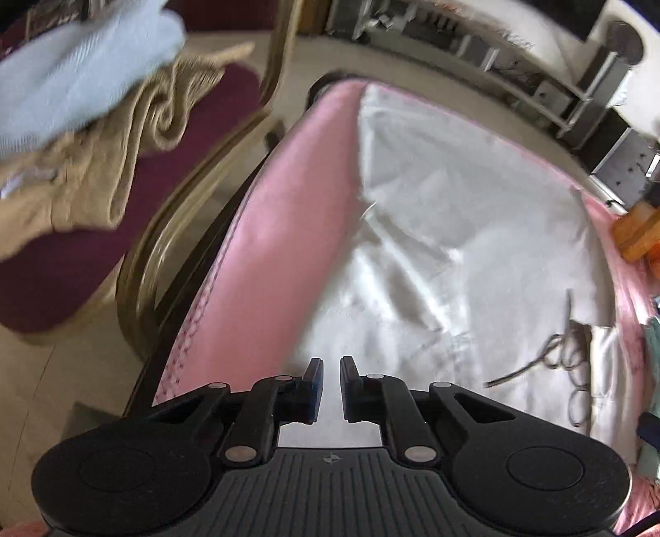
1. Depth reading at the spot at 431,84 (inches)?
55.2 in.
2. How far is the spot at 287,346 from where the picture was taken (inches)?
7.4 in.
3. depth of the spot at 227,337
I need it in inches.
7.3 in.
